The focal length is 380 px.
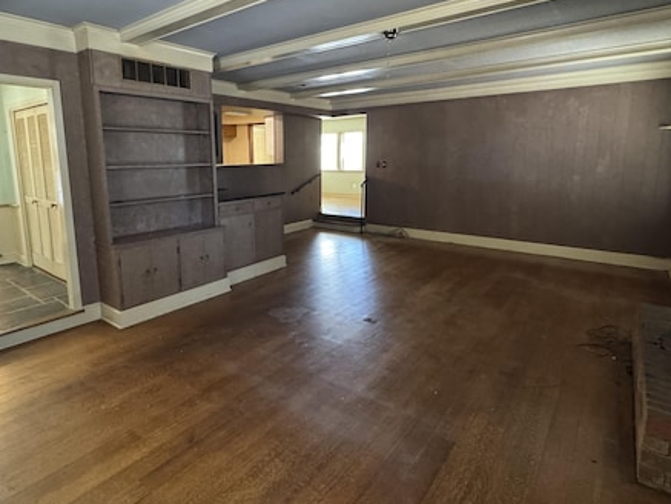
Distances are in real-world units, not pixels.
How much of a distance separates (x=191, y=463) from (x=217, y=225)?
2815mm

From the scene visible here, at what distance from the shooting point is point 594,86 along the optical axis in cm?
545

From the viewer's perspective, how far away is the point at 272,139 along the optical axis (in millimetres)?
7081

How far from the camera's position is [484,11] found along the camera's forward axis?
2735 millimetres

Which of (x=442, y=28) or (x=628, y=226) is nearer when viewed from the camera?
(x=442, y=28)

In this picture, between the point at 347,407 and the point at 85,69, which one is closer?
the point at 347,407

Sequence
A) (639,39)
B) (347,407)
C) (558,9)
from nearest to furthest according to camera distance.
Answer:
(347,407), (558,9), (639,39)

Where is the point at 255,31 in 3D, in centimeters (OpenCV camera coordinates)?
(-75, -204, 328)

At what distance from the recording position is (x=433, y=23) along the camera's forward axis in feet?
9.65

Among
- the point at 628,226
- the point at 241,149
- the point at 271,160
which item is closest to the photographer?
the point at 628,226

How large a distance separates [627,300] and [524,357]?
202 centimetres

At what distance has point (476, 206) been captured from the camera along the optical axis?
6.64m

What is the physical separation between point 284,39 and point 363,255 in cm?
340

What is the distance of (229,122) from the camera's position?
8639 millimetres

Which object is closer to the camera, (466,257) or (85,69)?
(85,69)

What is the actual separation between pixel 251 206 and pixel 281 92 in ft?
9.24

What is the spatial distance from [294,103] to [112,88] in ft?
13.8

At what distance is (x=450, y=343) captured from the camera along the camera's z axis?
3406 mm

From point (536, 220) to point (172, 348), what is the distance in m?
5.54

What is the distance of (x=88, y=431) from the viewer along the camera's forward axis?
2181 millimetres

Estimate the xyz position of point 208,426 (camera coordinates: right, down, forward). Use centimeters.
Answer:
(-77, 101, 229)

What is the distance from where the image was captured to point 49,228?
4.40 metres

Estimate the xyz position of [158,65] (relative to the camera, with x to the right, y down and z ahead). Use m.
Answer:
(-1.81, -1.91, 3.55)
